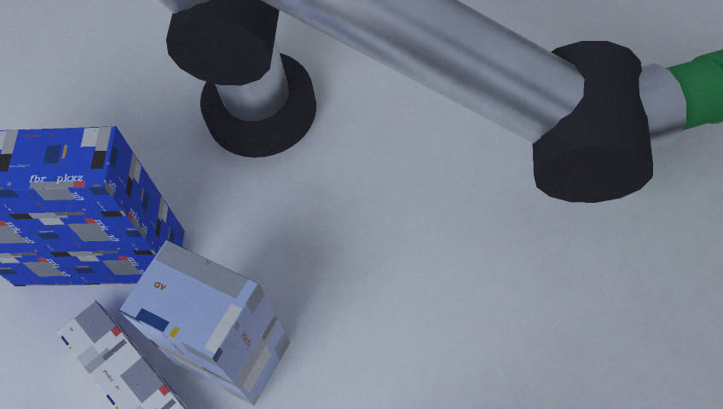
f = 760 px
Query: What's the distance to the box at (208, 320) from the camera position (meters)? Leave out the unit.
Result: 0.571
Query: What's the distance to point (202, 4) from the camera position (meters)? Leave out the unit.
Result: 0.643
Query: What's the distance to point (112, 334) from the camera position (meters)? Leave out the unit.
Result: 0.691
Query: What's the distance to point (78, 26) from the camera position (meters)? Leave out the unit.
Result: 0.924
Query: What's the distance to point (244, 49) from the camera position (meters)? Leave out the unit.
Result: 0.667
Query: What's the distance to point (229, 46) from the camera position (meters)? Leave out the unit.
Result: 0.664
Query: Tell me how far into the scene point (697, 358) sits, measured from the camera. In meters, please. Leave out the unit.
Result: 0.680
Query: please estimate depth for point (287, 286)
In meters, please. Leave out the unit.
Result: 0.743
